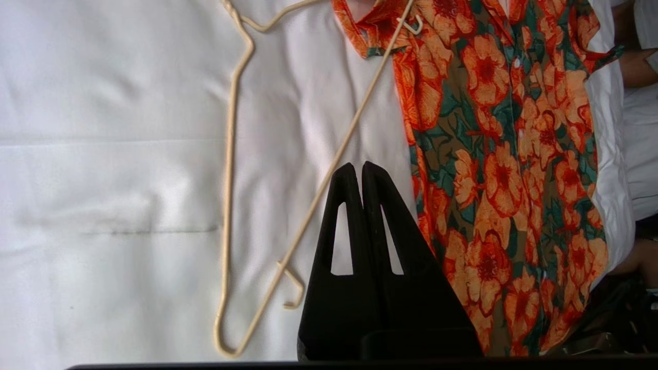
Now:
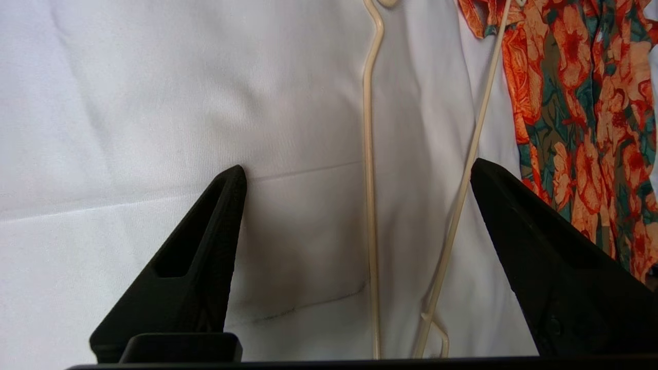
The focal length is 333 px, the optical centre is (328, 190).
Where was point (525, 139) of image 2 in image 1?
[412, 141]
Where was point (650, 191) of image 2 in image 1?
[591, 207]
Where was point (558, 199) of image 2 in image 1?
[460, 199]
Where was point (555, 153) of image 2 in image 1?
[457, 158]
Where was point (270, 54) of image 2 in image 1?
[148, 60]
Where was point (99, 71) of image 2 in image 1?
[15, 62]
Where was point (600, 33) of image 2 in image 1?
[518, 60]
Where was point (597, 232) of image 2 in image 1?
[510, 234]
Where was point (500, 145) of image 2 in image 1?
[386, 145]
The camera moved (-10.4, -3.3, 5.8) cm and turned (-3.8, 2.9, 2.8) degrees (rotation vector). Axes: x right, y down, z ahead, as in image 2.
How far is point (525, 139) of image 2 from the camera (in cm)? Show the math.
In image 1: (412, 141)
Lens distortion: small
With the camera's turn undone = (412, 141) rotated by (3.8, -2.9, -2.8) degrees = (392, 115)
Disparity in x = 392 − 525 = -133 px
Pixels from centre = 392 − 328 = 64 px
Depth = (focal length × move right − pixels from centre × move ahead) / disparity = (333 × (-10.4) − 64 × 5.8) / (-133) = (-3463.2 − 371.2) / (-133) = -3834.4 / (-133) = 28.8 cm
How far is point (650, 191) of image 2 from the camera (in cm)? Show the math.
In image 1: (591, 207)
Lens distortion: small
With the camera's turn undone = (591, 207) rotated by (3.8, -2.9, -2.8) degrees = (565, 173)
Disparity in x = 565 − 650 = -85 px
Pixels from centre = 565 − 328 = 237 px
Depth = (focal length × move right − pixels from centre × move ahead) / disparity = (333 × (-10.4) − 237 × 5.8) / (-85) = (-3463.2 − 1374.6) / (-85) = -4837.8 / (-85) = 56.9 cm
